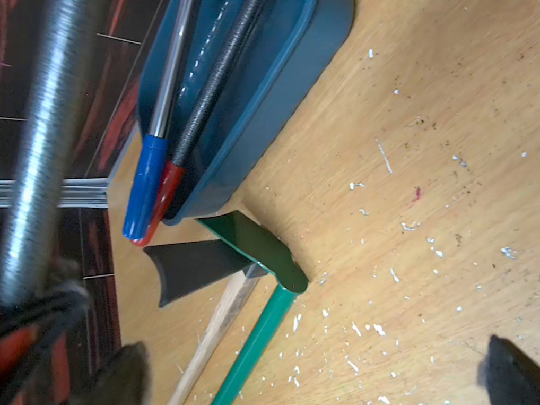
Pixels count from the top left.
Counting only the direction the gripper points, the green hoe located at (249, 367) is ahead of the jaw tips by 19.4cm.
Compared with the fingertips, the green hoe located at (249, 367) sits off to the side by 6.6cm left.
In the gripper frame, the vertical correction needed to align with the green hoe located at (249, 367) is 28.2cm down.
